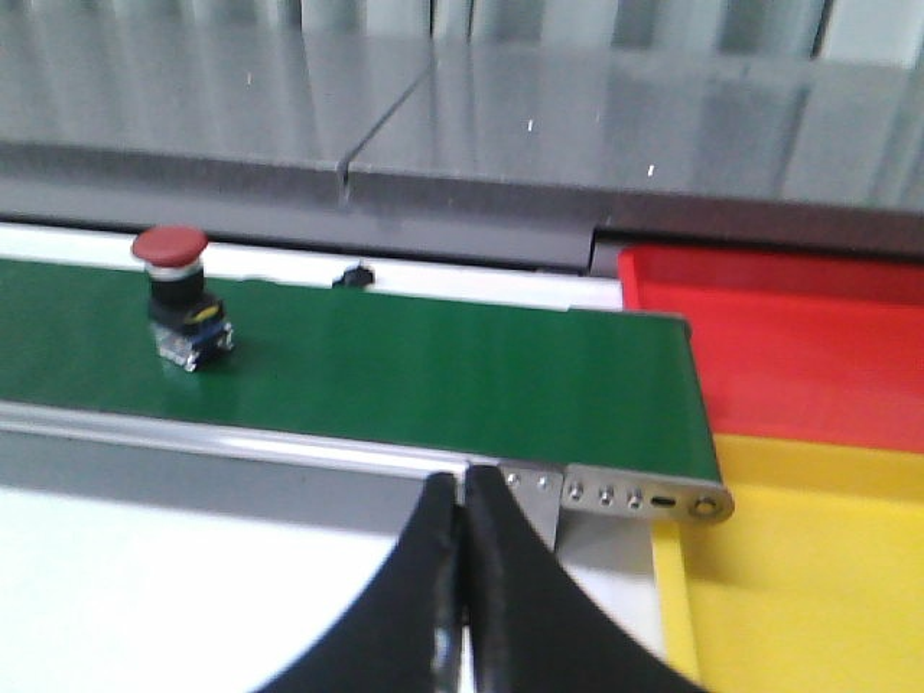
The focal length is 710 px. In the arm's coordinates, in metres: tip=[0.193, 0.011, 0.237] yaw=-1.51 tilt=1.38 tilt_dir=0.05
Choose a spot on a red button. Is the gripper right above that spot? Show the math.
Red button: at (179, 295)
Spot straight below the gripper: below the image
Offset right in the image ≈ -0.157 m
Offset up in the image ≈ 0.265 m
Image right, in the arm's axes = (cos(yaw), sin(yaw)) = (cos(-1.51), sin(-1.51)) = (0.061, -0.998)
Image up, in the arm's axes = (-sin(yaw), cos(yaw)) = (0.998, 0.061)
Move = offset right * image right + offset up * image up = -0.157 * (0.061, -0.998) + 0.265 * (0.998, 0.061) = (0.255, 0.173) m
Goal = tip + move = (0.193, 0.011) + (0.255, 0.173) = (0.448, 0.184) m
Distance to move = sqrt(0.255^2 + 0.173^2) = 0.308 m
Lined up (within 0.02 m)? 0.308 >= 0.02, so no
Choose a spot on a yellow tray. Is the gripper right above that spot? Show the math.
Yellow tray: at (810, 579)
Spot straight below the gripper: below the image
Offset right in the image ≈ 0.184 m
Offset up in the image ≈ 0.172 m
Image right, in the arm's axes = (cos(yaw), sin(yaw)) = (cos(-1.51), sin(-1.51)) = (0.061, -0.998)
Image up, in the arm's axes = (-sin(yaw), cos(yaw)) = (0.998, 0.061)
Move = offset right * image right + offset up * image up = 0.184 * (0.061, -0.998) + 0.172 * (0.998, 0.061) = (0.183, -0.173) m
Goal = tip + move = (0.193, 0.011) + (0.183, -0.173) = (0.376, -0.162) m
Distance to move = sqrt(0.183^2 + (-0.173)^2) = 0.252 m
Lined up (within 0.02 m)? 0.252 >= 0.02, so no
